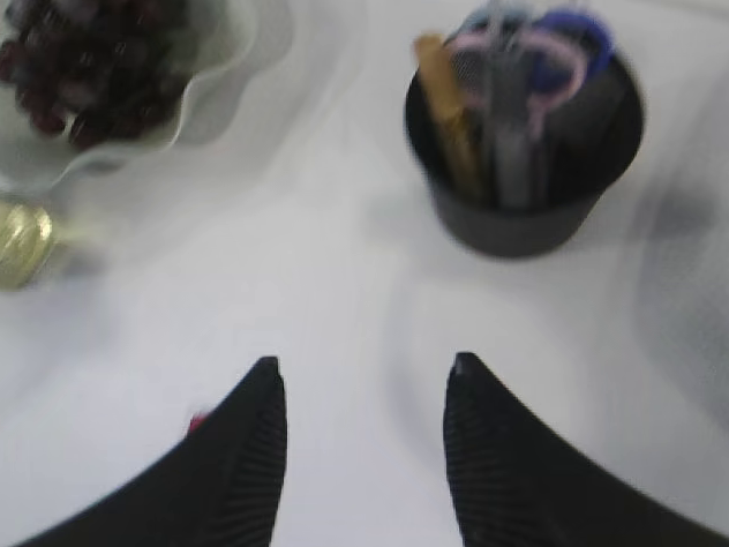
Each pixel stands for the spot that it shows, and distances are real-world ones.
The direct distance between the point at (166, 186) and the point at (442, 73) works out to 8.1 in.
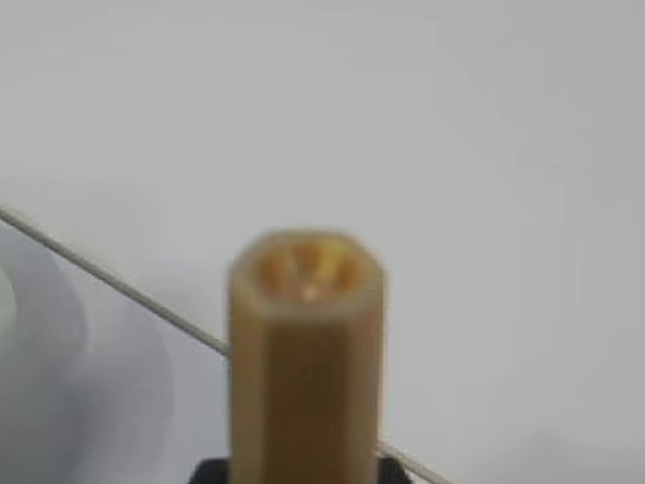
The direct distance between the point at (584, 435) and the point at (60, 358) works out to 8.0 in.
